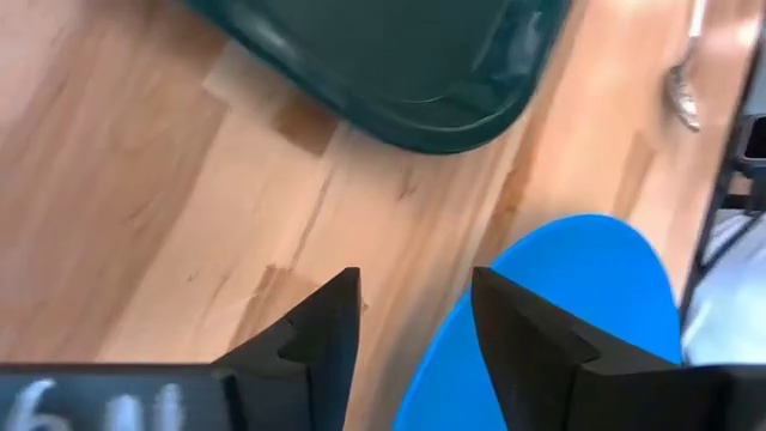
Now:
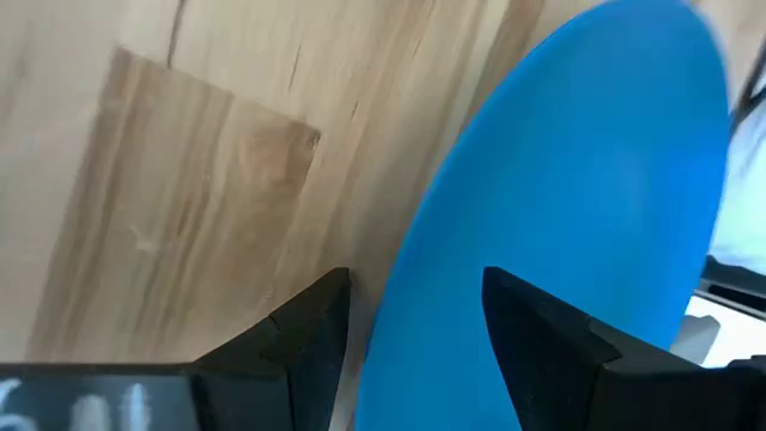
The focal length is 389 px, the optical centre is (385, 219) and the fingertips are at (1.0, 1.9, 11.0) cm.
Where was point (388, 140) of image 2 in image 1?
[409, 307]
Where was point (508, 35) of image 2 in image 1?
[490, 236]
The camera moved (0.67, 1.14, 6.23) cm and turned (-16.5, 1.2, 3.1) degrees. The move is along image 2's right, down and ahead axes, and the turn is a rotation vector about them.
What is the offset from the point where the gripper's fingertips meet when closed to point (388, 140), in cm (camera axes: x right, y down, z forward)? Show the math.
Same point in image 1: (409, 307)
Lens distortion: small
Without the rotation = (409, 307) rotated by (16.5, -1.2, -3.1) degrees = (402, 192)
Parallax in y = 192 − 140 = 52 px
Pixels from centre = 192 − 219 = -27 px
Depth = (focal length × move down − pixels from centre × move ahead) ÷ parallax = (389 × 1.14 − (-27) × 6.23) ÷ 52 = (443.46 − (-168.21)) ÷ 52 = 611.67 ÷ 52 = 11.8 cm
Right of the camera = (x − centre x) × depth ÷ focal length = (388 − 385) × 11.8 ÷ 389 = 0.1 cm
Down from the camera = (y − centre y) × depth ÷ focal length = (140 − 219) × 11.8 ÷ 389 = -2.4 cm
Offset = (right, down, depth) − fingertips = (0.1, -2.4, 11.8) − (1.0, 1.9, 11.0) = (-0.9, -4.3, 0.8) cm
Between the fingers? no
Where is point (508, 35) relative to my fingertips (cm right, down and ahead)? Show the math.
Same point in image 1: (490, 236)
Lens distortion: small
Without the rotation = (490, 236) rotated by (16.5, -1.2, -3.1) degrees = (482, 117)
Parallax in y = 117 − 35 = 82 px
Pixels from centre = 117 − 219 = -102 px
Depth = (focal length × move down − pixels from centre × move ahead) ÷ parallax = (389 × 1.14 − (-102) × 6.23) ÷ 82 = (443.46 − (-635.46)) ÷ 82 = 1078.92 ÷ 82 = 13.2 cm
Right of the camera = (x − centre x) × depth ÷ focal length = (508 − 385) × 13.2 ÷ 389 = 4.2 cm
Down from the camera = (y − centre y) × depth ÷ focal length = (35 − 219) × 13.2 ÷ 389 = -6.2 cm
Offset = (right, down, depth) − fingertips = (4.2, -6.2, 13.2) − (1.0, 1.9, 11.0) = (3.2, -8.1, 2.2) cm
Between the fingers? no
